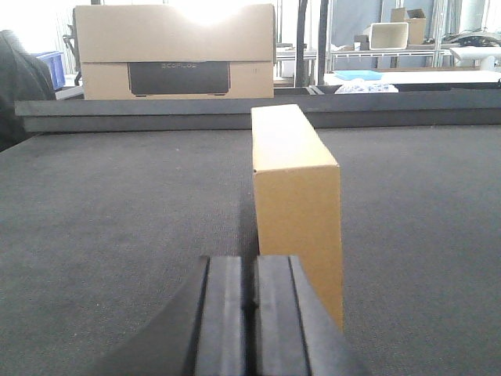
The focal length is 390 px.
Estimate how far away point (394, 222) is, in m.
0.490
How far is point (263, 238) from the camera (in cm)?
23.5
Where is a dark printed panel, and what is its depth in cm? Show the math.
Pixel: (179, 78)
Edge pixels: (129, 78), (229, 77)
Apparent size = √((229 - 129)² + (78 - 77)²) = 100 px
Actual size ≈ 24.2 cm
Depth = focal length × actual size / apparent size = 390 × 24.2 / 100 = 94.4 cm
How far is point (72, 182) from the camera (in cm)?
65.2
